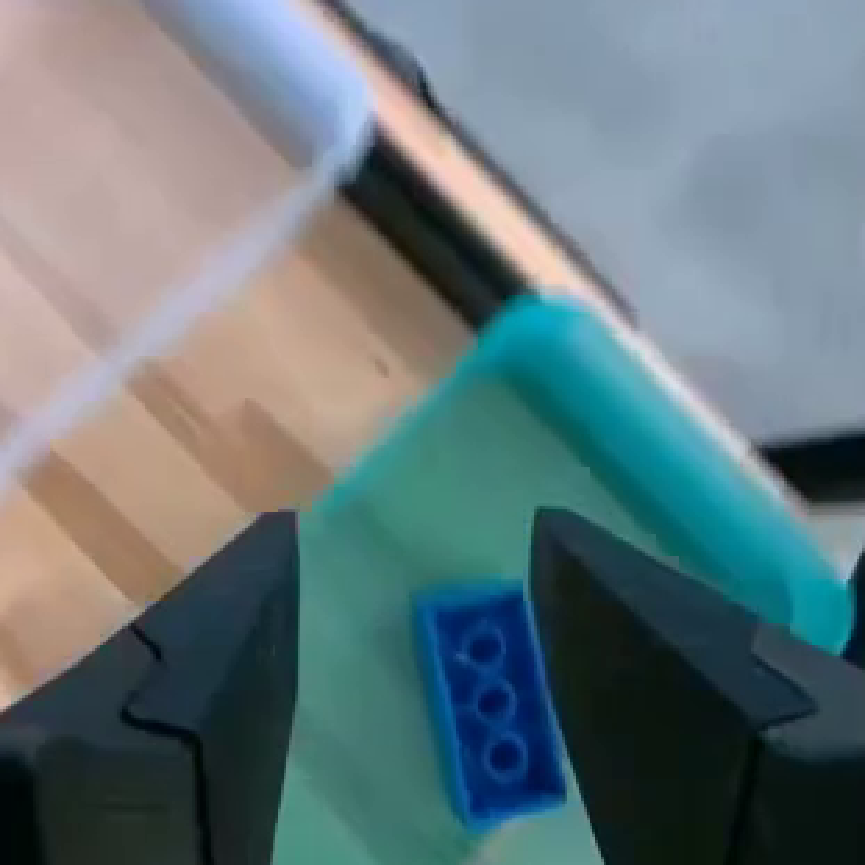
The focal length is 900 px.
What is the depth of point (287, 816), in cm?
27.6
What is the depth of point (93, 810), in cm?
4.2
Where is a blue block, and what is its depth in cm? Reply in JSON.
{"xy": [474, 616], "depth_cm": 26.1}
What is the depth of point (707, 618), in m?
0.07
